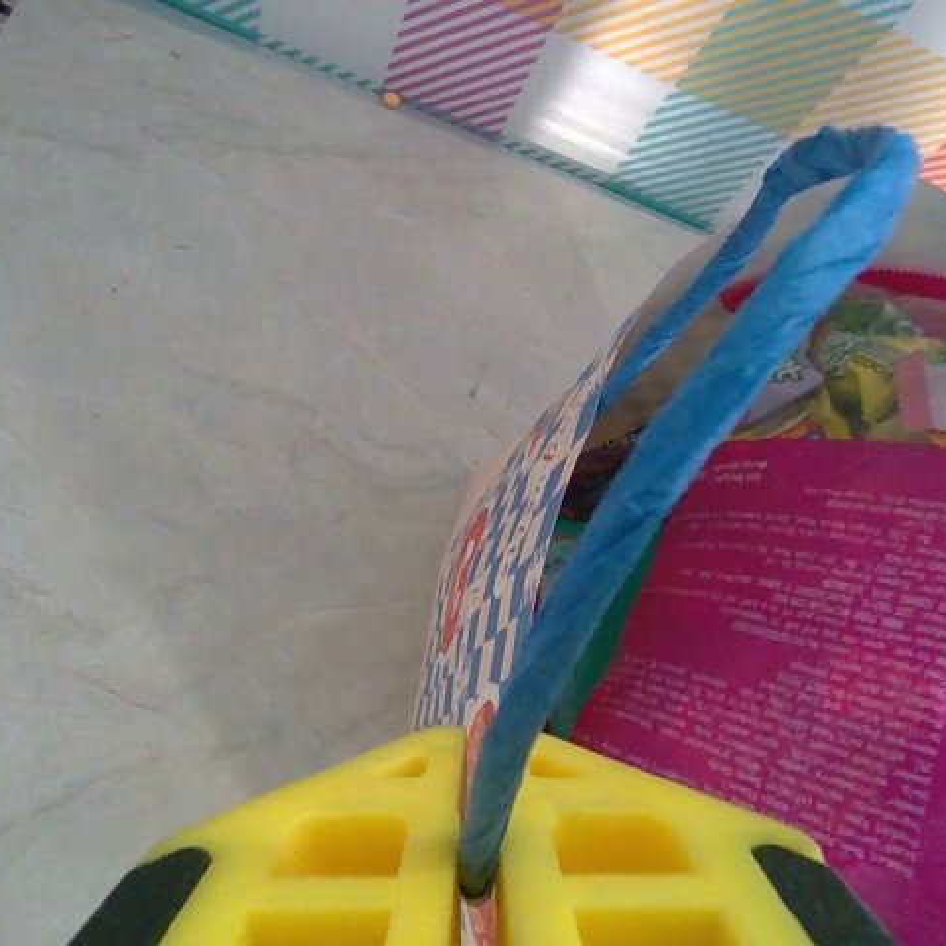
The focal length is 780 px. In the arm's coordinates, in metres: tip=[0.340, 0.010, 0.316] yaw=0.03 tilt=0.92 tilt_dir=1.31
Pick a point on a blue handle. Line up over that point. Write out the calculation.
Blue handle: at (844, 241)
Where the gripper would land: (248, 801)
Error right in the picture ≈ 0.001 m
Error up in the picture ≈ 0.027 m
Picture right, in the arm's axes = (cos(yaw), sin(yaw)) = (cos(0.03), sin(0.03)) = (1.000, 0.030)
Picture up, in the arm's axes = (-sin(yaw), cos(yaw)) = (-0.030, 1.000)
Move = error right · picture right + error up · picture up = 0.001 · (1.000, 0.030) + 0.027 · (-0.030, 1.000) = (0.000, 0.027) m
New position = tip + move = (0.340, 0.010) + (0.000, 0.027) = (0.340, 0.037) m
Distance to move = √(0.000² + 0.027²) = 0.027 m
Already lined up (within 0.02 m)? 0.027 ≥ 0.02, so no
